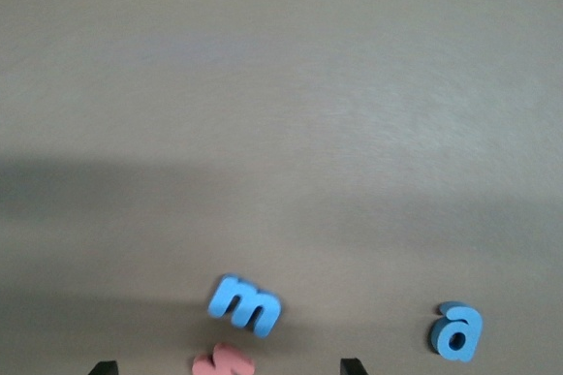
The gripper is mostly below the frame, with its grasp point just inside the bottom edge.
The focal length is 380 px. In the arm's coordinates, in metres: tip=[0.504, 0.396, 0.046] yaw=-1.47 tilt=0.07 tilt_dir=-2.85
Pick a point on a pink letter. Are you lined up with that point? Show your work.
Pink letter: pixel (221, 370)
Going straight down, the gripper lands at: (233, 322)
Offset right in the image ≈ -0.007 m
Offset up in the image ≈ -0.028 m
Image right, in the arm's axes = (cos(yaw), sin(yaw)) = (cos(-1.47), sin(-1.47)) = (0.101, -0.995)
Image up, in the arm's axes = (-sin(yaw), cos(yaw)) = (0.995, 0.101)
Move = offset right × image right + offset up × image up = -0.007 × (0.101, -0.995) + (-0.028) × (0.995, 0.101) = (-0.029, 0.004) m
Goal = tip + move = (0.504, 0.396) + (-0.029, 0.004) = (0.475, 0.400) m
Distance to move = √((-0.029)² + 0.004²) = 0.029 m
Lined up (within 0.02 m)? 0.029 ≥ 0.02, so no
